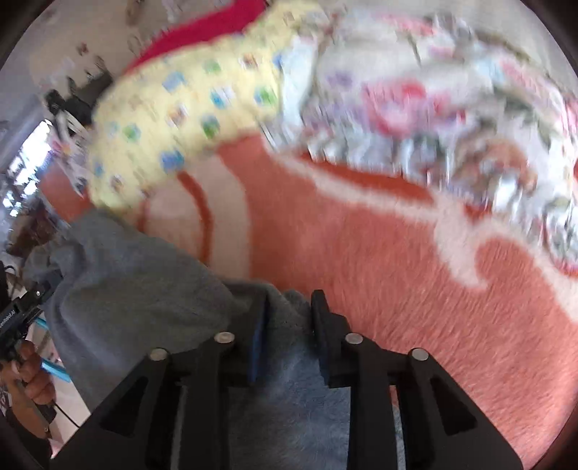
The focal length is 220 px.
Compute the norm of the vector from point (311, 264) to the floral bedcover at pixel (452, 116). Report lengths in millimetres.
Looks like 211 millimetres.
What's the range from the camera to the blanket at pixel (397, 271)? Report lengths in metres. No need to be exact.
Close to 0.15 metres.
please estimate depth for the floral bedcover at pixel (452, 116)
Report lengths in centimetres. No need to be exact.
Maybe 15 centimetres.
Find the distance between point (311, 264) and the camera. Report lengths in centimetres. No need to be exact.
Approximately 18 centimetres.
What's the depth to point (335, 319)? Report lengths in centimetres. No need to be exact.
It's 9 centimetres away.
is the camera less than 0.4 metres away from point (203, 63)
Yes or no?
Yes.
